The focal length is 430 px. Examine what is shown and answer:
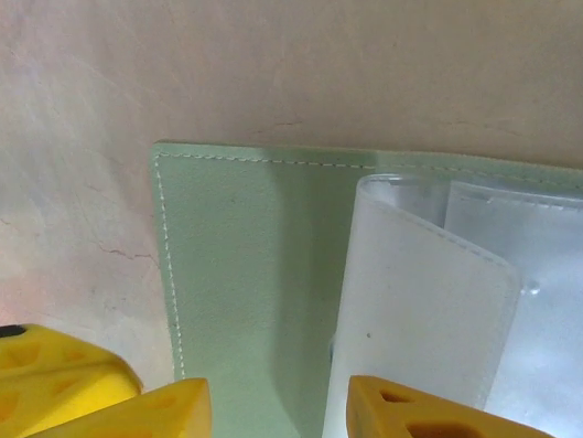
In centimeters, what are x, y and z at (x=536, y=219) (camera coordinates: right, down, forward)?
(4.5, 0.0, 8.2)

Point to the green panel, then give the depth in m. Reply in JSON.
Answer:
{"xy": [244, 291], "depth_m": 0.141}

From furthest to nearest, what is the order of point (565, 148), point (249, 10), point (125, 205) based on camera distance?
point (125, 205), point (249, 10), point (565, 148)

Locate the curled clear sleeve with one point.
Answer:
(419,314)

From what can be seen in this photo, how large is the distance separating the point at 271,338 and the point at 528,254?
82 millimetres

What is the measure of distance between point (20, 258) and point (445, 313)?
241mm

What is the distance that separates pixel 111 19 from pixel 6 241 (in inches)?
6.61

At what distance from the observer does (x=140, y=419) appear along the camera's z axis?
70 mm

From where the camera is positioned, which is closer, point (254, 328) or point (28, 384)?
point (28, 384)

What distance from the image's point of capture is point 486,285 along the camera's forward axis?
86mm

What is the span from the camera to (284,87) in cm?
11.4

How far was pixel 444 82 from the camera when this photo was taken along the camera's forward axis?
0.092m

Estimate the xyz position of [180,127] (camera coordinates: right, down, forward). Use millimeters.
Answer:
(-36, -29, 139)

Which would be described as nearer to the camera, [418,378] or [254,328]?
[418,378]

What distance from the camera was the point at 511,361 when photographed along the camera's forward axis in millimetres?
89

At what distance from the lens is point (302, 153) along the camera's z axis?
11.5 centimetres

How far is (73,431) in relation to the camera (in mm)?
66

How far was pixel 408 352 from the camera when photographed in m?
0.096

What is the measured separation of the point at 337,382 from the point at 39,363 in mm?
78
